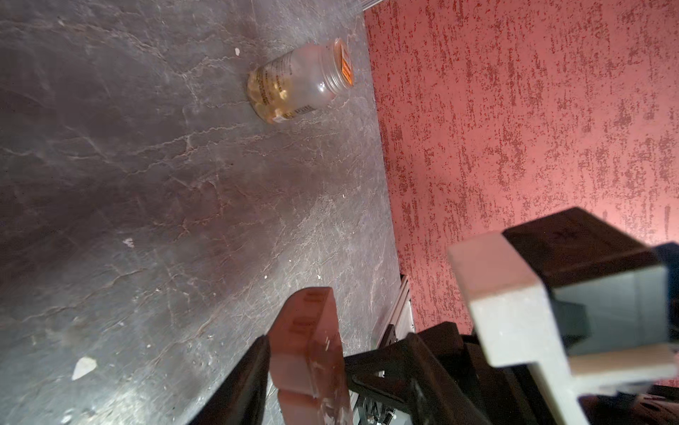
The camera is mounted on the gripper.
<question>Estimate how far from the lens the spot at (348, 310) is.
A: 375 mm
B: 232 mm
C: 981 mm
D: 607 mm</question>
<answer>A</answer>
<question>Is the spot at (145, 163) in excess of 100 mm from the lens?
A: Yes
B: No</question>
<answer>A</answer>
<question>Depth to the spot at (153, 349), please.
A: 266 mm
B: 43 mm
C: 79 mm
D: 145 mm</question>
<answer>D</answer>
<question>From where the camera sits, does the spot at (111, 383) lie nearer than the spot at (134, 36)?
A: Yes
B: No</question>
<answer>A</answer>
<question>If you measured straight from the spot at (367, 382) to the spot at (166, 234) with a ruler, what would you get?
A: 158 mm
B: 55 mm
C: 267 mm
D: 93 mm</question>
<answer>A</answer>
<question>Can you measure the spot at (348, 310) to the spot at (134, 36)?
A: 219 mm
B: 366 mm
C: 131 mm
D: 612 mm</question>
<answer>B</answer>
